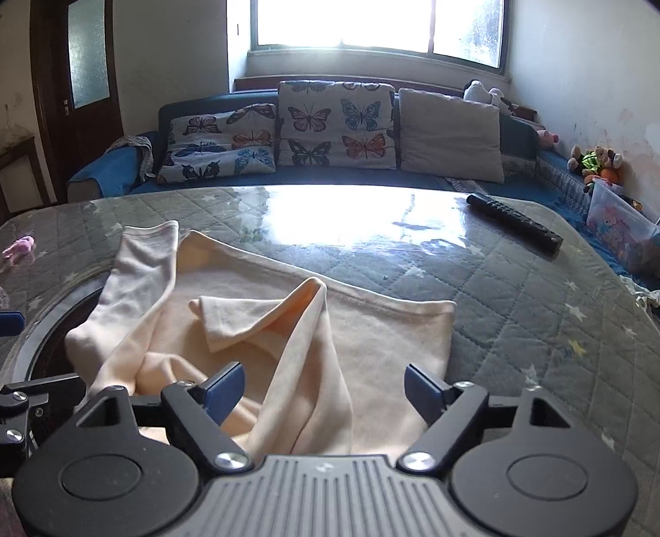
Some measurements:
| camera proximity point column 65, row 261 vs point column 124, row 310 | point column 124, row 310 |
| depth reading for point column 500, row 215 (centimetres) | 42.8 |
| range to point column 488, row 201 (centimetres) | 44.4 |
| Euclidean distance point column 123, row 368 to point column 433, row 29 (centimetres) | 287.4 |
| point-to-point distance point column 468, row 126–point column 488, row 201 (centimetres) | 139.0 |
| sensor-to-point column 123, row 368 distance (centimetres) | 17.4 |
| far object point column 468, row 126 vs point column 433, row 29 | point column 433, row 29 |
